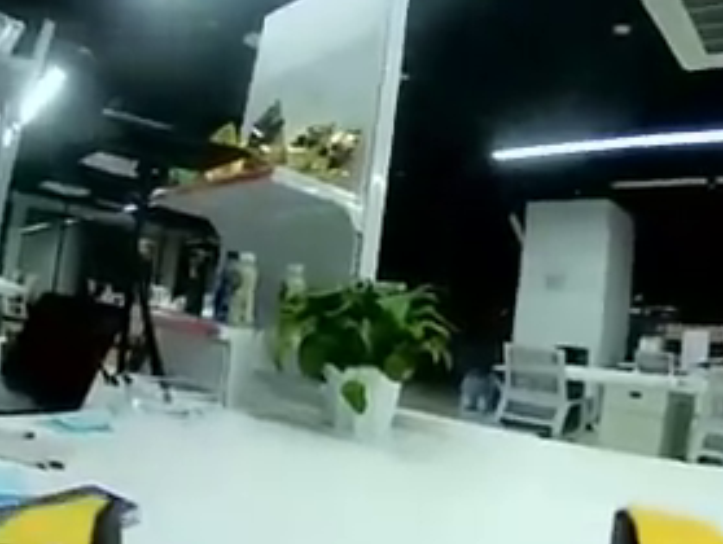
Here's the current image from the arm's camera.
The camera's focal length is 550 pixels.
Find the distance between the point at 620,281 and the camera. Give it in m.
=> around 5.32m
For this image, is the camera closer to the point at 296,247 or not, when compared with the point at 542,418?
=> yes
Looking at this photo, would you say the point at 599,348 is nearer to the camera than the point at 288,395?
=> no
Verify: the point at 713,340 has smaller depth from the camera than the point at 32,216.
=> yes
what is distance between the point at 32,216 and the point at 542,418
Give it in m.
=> around 6.14m
